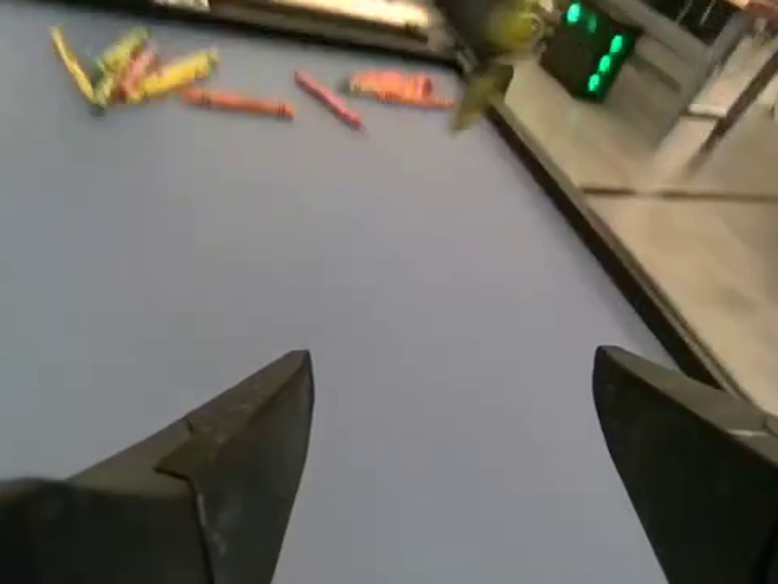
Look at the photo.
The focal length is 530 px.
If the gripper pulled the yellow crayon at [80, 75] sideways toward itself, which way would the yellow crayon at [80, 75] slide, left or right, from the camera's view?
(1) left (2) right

2

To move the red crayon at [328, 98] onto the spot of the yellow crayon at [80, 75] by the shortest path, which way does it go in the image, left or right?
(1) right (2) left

2

